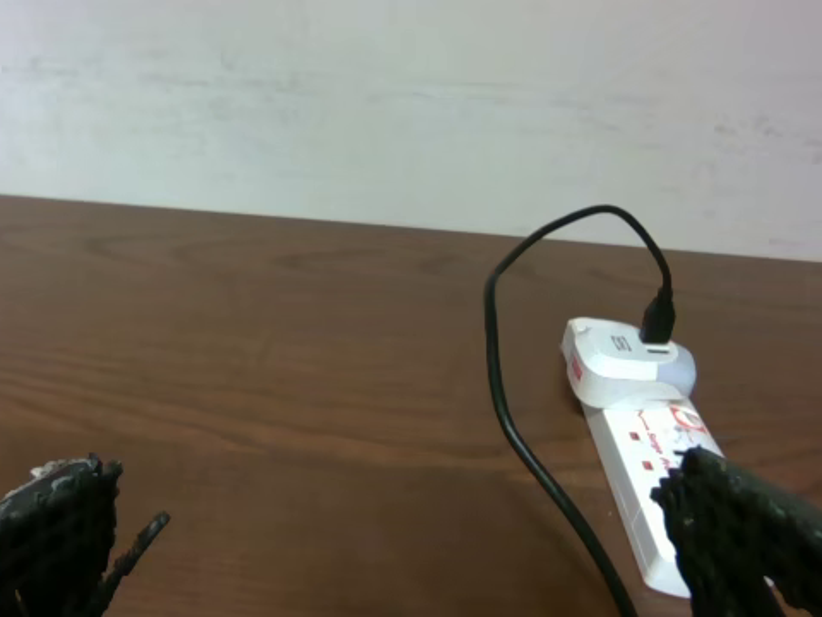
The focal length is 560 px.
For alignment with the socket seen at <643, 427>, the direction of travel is right.
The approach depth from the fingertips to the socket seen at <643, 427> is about 19 centimetres.
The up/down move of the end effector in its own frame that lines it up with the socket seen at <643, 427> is 12 centimetres down.
